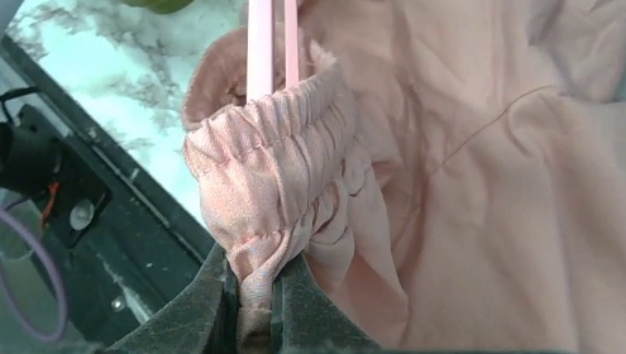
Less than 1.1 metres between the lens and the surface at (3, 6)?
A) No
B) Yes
B
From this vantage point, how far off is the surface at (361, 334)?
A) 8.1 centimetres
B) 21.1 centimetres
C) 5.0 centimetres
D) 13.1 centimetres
A
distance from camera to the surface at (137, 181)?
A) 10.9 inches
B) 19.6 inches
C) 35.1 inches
B
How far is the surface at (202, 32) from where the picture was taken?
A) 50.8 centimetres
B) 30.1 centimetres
A
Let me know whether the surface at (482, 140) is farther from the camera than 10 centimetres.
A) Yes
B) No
A
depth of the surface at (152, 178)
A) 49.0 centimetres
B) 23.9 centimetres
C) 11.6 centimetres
A
